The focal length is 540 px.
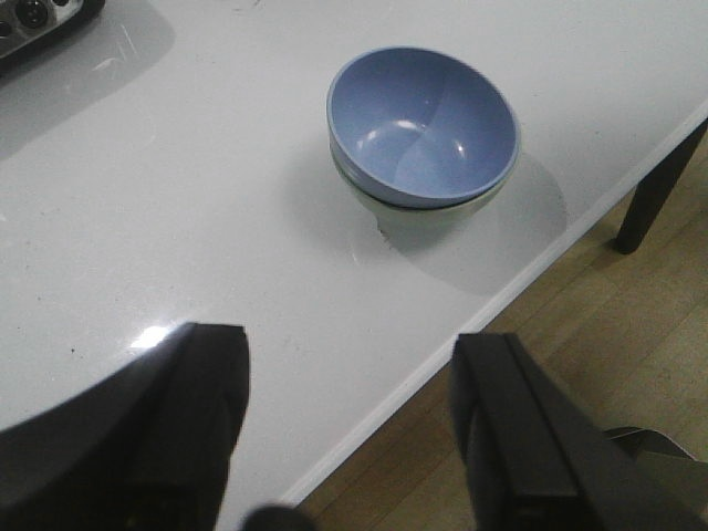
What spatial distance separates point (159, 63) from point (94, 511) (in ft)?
1.739

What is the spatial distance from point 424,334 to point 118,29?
452 millimetres

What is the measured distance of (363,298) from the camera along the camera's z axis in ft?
1.269

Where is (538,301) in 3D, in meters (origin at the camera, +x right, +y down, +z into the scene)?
(0.408, 0.135, 1.211)

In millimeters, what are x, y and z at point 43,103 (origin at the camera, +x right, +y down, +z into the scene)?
(-295, -131, 519)

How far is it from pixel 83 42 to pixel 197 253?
30.1 centimetres

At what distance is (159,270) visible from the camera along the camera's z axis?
0.413 metres

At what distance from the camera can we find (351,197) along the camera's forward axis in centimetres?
43.1

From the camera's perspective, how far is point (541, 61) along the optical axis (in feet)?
1.597

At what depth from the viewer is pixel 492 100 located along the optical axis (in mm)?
396

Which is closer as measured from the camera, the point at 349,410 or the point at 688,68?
the point at 349,410

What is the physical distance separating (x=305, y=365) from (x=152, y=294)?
0.429ft

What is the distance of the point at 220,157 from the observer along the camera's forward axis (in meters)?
0.465

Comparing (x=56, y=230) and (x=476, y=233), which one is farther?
(x=56, y=230)

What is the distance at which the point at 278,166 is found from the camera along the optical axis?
0.454m

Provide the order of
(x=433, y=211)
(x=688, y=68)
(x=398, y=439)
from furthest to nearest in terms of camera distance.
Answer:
(x=398, y=439) → (x=688, y=68) → (x=433, y=211)

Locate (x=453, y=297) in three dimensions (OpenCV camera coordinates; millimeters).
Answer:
(69, 39, 381)

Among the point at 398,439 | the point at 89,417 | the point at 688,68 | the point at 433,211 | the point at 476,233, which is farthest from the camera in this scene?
the point at 398,439

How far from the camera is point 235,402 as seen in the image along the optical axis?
10.3 centimetres

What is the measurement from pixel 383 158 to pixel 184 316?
0.187m

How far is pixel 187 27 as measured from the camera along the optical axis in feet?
1.831

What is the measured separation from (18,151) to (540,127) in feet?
1.500

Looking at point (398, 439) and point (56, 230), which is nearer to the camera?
point (56, 230)
